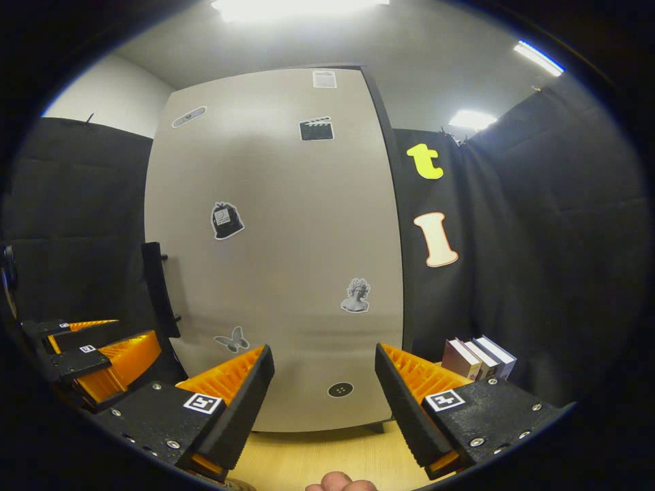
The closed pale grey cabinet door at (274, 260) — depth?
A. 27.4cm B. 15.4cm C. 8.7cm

A

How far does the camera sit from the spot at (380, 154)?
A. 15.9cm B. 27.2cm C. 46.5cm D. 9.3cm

B

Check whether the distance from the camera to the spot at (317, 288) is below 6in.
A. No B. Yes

A

